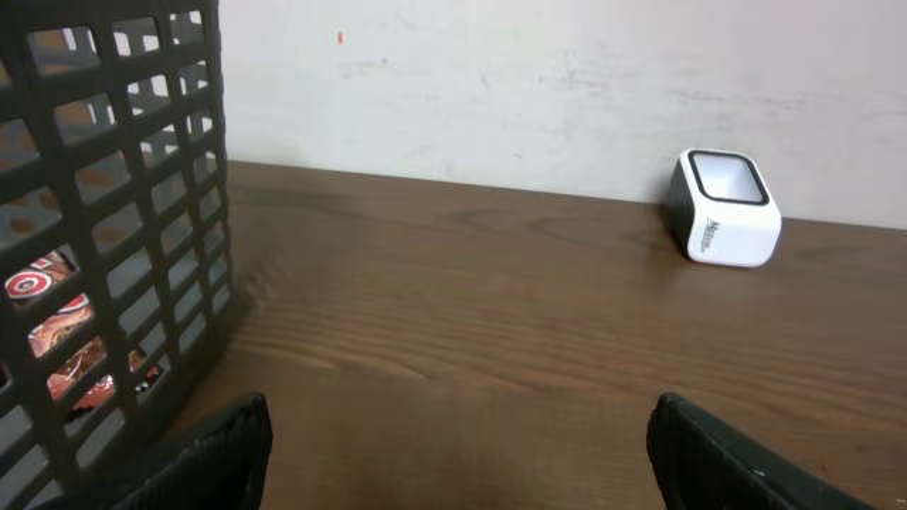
**Is the basket at <99, 213> inside 72mm of the manipulator's finger tips? (Y/N)**
N

